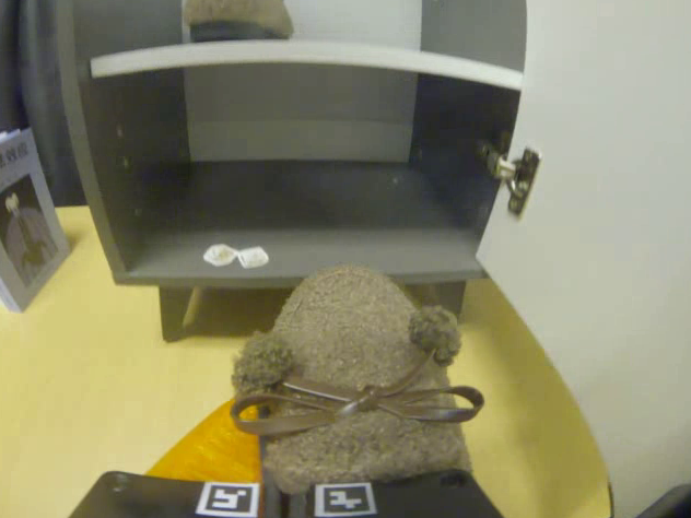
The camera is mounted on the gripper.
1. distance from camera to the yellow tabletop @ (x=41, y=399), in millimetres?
That's 254 mm.
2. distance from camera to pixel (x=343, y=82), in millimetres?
That's 459 mm.
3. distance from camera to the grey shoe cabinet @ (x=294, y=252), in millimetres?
That's 325 mm.
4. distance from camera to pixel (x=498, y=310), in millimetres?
That's 460 mm.
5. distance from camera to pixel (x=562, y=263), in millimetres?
That's 223 mm.
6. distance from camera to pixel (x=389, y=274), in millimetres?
That's 312 mm.
